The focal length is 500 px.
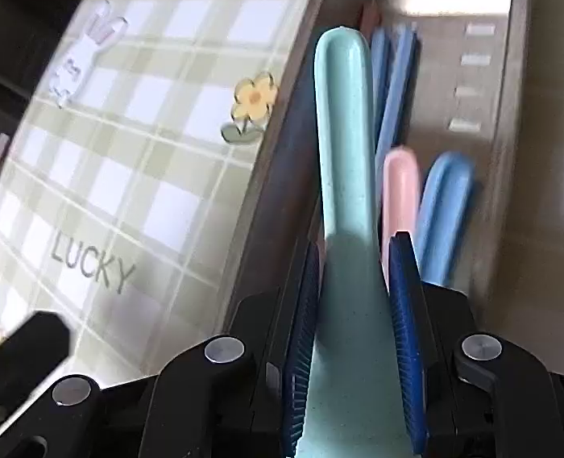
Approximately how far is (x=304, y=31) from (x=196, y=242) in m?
0.118

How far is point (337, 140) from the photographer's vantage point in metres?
0.134

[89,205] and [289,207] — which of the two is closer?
[289,207]

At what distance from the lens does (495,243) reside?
0.138 m

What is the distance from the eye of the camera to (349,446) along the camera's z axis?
108 millimetres

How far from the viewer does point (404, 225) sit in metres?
0.185

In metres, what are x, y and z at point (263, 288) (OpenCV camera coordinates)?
(-0.008, 0.024, 0.198)

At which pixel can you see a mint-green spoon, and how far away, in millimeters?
(350, 213), 130 millimeters

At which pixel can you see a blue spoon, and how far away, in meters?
(443, 213), 0.178 meters

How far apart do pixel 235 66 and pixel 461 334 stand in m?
0.226

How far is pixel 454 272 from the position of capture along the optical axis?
180 mm

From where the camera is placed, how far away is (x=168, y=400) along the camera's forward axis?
73mm

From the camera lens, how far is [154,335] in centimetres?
25.7

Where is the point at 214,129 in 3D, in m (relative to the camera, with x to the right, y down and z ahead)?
(-0.037, -0.054, 0.269)

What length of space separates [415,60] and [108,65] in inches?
9.63

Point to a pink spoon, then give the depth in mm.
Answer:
[400,189], 186 mm

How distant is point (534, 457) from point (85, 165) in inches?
13.07

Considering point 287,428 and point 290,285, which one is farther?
point 290,285

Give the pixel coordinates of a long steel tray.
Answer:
(520, 21)

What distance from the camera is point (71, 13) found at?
0.608 meters
